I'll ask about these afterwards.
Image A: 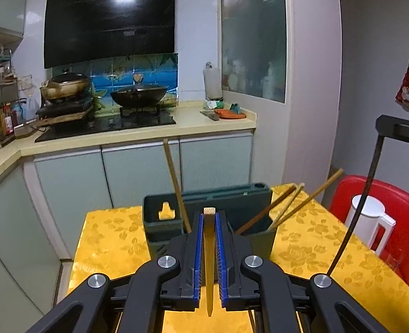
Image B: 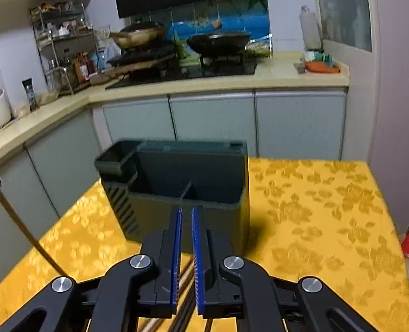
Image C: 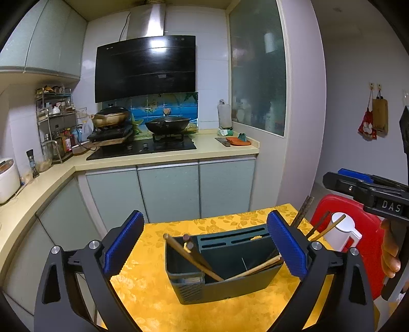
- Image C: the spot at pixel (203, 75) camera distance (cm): 121.8
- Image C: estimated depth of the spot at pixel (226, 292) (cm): 23.9
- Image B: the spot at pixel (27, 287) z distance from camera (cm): 31.4
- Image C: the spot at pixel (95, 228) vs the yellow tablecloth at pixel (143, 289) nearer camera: yellow tablecloth at pixel (143, 289)
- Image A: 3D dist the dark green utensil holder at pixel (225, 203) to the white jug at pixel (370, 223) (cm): 56.1
